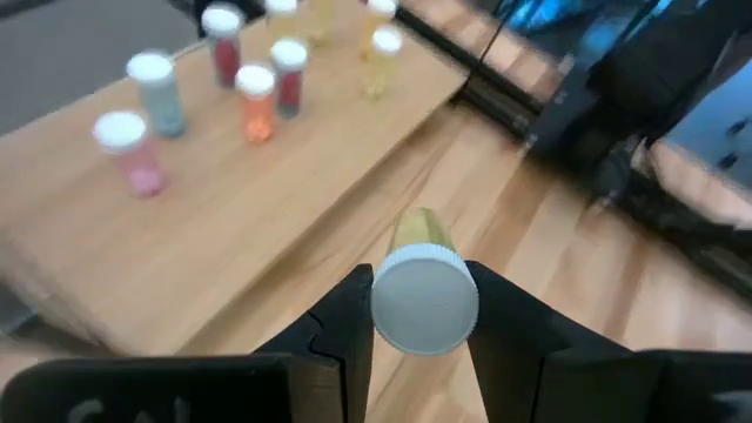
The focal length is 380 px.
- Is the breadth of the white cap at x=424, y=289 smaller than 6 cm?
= Yes
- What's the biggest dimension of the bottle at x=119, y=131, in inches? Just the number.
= 2.4
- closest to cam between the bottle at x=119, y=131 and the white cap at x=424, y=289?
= white cap
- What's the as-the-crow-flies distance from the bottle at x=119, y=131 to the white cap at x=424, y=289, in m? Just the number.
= 0.221
